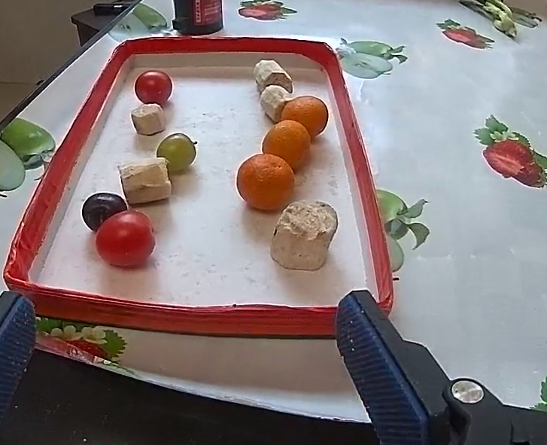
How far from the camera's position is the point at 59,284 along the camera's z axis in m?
0.247

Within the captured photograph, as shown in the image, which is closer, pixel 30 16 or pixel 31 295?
pixel 31 295

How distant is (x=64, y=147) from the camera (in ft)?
0.967

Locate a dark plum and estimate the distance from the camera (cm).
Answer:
(103, 210), 26.3 cm

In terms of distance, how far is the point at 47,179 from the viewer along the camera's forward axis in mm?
269

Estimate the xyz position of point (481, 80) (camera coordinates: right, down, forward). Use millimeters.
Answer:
(231, -144, 451)

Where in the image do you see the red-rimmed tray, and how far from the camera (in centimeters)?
[201,317], 21.9 centimeters

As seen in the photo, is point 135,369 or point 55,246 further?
point 55,246

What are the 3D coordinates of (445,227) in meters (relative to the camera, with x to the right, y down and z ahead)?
(0.118, 0.006, 0.301)

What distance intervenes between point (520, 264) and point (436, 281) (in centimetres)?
6.8

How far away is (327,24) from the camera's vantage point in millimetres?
533

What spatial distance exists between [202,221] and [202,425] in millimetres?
135

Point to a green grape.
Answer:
(176, 151)

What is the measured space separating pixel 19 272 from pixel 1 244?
0.051 m

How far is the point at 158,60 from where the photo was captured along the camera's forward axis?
0.429 meters

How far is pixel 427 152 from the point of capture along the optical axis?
35.8cm

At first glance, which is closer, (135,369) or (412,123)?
(135,369)

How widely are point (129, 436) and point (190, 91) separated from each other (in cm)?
30.4

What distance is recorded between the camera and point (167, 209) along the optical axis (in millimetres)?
296

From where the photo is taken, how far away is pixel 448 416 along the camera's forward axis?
76 mm
